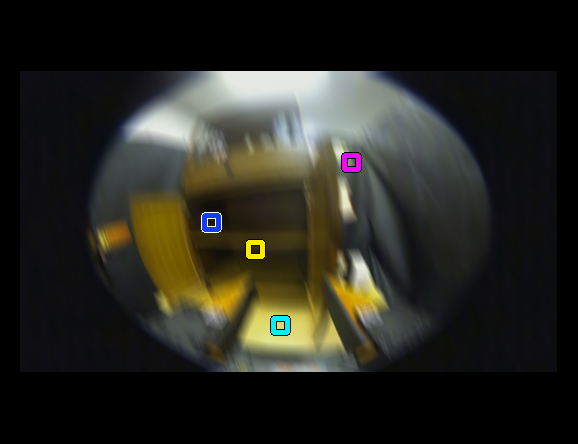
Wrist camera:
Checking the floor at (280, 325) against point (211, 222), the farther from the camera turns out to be point (211, 222).
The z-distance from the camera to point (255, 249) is 82.5 centimeters.
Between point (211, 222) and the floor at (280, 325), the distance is 67.4 centimeters.
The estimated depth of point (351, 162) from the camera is 104.9 centimeters.
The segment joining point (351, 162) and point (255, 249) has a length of 119.7 centimeters.
